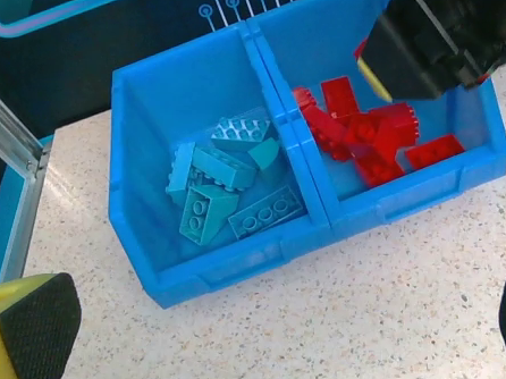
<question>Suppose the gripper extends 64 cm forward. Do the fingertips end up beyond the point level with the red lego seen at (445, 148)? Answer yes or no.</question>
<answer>yes</answer>
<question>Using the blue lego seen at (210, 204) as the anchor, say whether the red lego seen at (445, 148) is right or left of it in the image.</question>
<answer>right</answer>
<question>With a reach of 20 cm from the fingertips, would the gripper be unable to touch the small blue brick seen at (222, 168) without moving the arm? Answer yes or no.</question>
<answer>yes</answer>
